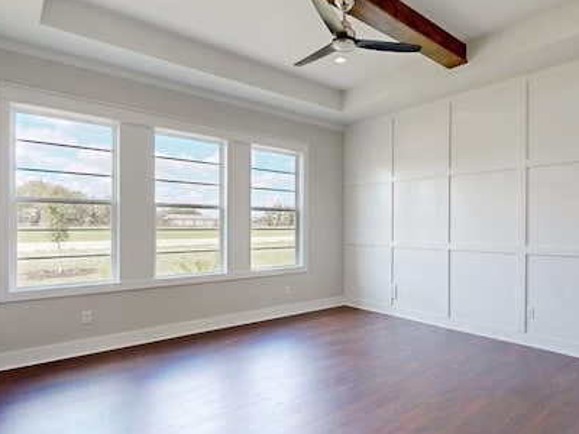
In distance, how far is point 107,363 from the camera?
13.1ft

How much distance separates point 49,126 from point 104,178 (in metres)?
0.66

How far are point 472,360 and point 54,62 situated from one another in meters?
4.95

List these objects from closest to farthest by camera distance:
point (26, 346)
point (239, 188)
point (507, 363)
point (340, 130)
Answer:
point (507, 363), point (26, 346), point (239, 188), point (340, 130)

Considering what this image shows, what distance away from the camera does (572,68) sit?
3.57m

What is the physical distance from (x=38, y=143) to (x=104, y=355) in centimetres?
216

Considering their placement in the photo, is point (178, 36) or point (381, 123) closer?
point (178, 36)

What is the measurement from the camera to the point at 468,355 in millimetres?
3704

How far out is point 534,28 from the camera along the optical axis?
11.0 ft

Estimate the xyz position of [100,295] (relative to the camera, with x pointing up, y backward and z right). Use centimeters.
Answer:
(-83, -448, -190)

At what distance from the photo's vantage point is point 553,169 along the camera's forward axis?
12.2 ft

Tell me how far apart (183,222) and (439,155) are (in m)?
3.33

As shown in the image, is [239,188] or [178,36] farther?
[239,188]

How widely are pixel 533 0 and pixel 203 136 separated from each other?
12.5ft

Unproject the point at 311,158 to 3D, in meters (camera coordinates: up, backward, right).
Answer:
(0.90, -6.13, 0.39)

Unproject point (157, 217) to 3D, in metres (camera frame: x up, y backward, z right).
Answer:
(-0.01, -4.87, -1.46)

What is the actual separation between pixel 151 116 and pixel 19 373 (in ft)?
9.11

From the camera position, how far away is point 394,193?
5593 mm

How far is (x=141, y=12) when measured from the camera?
388cm

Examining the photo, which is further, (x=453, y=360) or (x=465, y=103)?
(x=465, y=103)

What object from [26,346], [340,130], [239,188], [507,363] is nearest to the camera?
[507,363]

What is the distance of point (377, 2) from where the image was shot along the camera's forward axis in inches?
121

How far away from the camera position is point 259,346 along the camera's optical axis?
431cm
